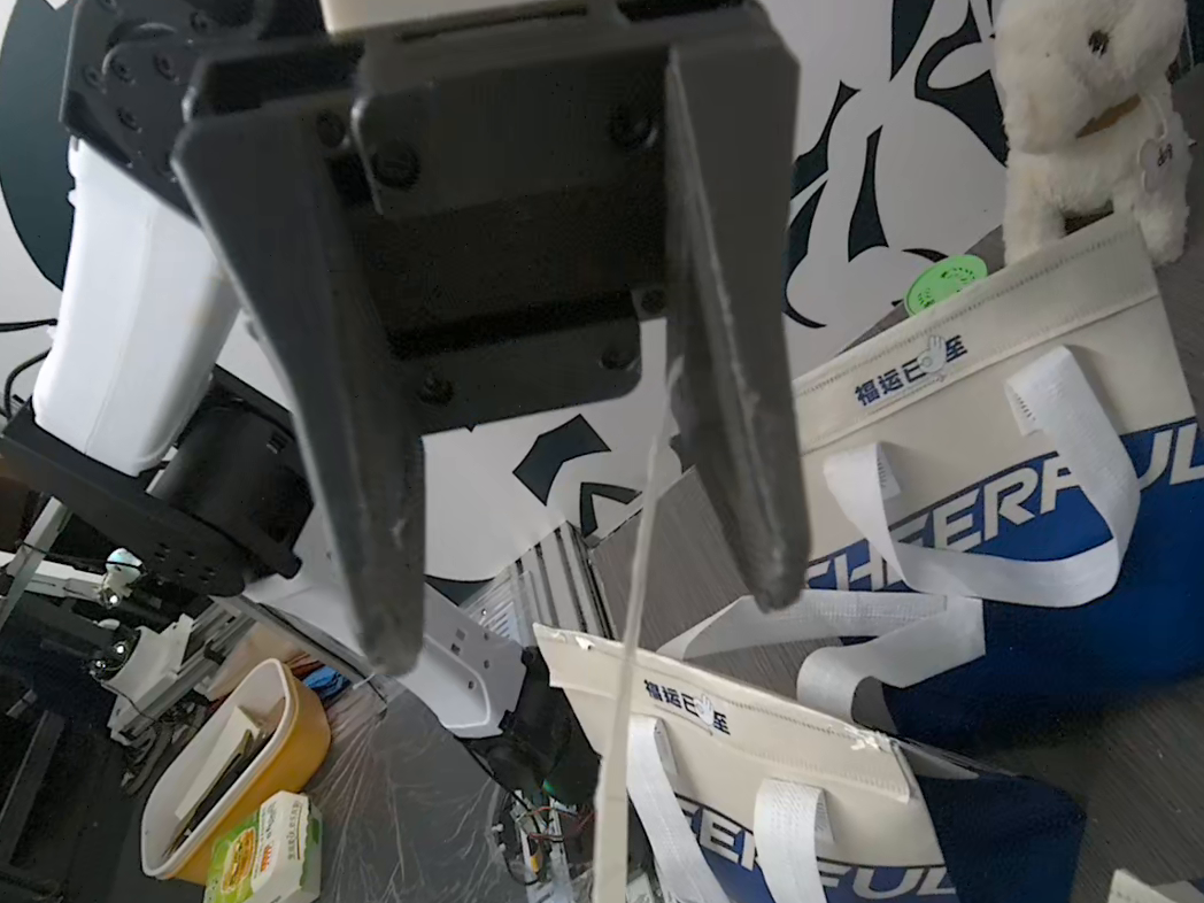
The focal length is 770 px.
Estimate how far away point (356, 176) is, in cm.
12.9
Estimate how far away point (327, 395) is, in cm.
10.7
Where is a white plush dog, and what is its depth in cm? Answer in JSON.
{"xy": [1094, 2], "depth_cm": 50.2}
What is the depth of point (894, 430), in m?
0.378
